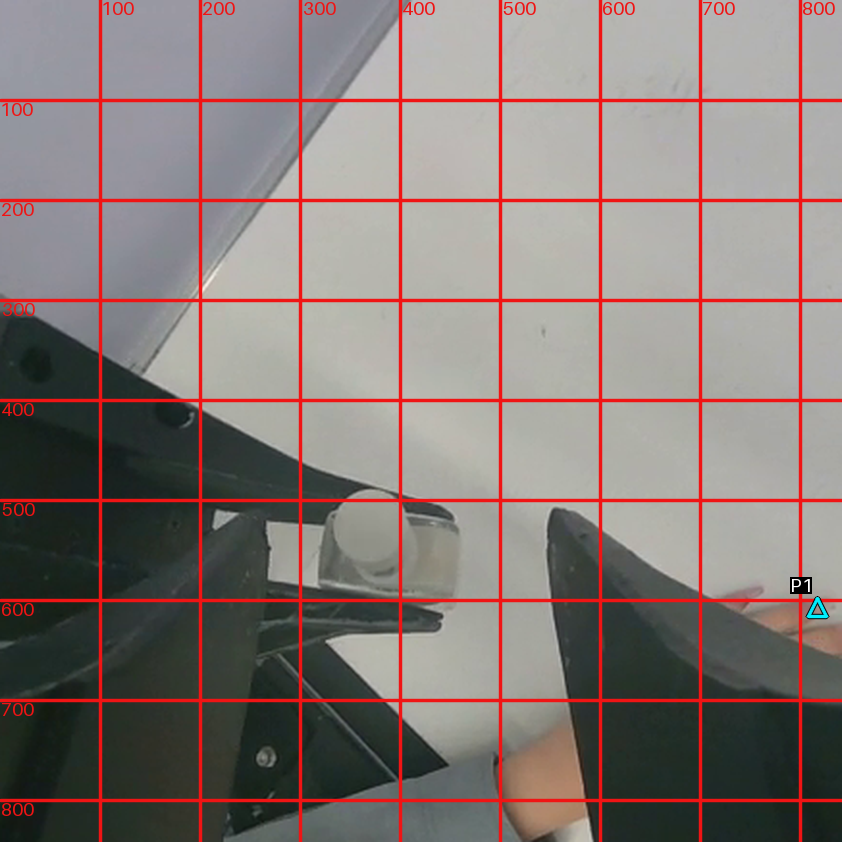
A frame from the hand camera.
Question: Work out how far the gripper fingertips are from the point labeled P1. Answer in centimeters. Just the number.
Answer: 36.9

